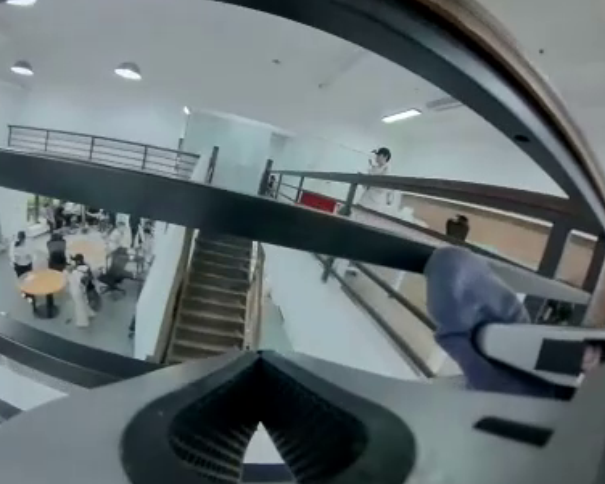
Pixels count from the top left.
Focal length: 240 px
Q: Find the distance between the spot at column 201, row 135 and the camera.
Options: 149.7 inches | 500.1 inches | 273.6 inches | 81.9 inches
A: 273.6 inches
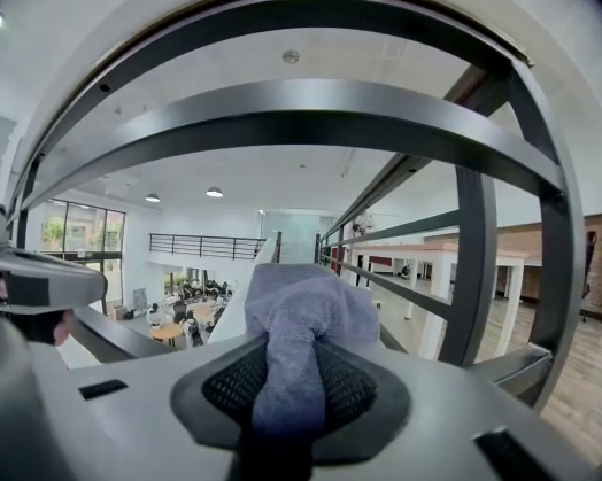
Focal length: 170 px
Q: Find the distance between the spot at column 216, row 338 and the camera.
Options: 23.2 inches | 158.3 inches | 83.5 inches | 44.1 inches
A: 83.5 inches
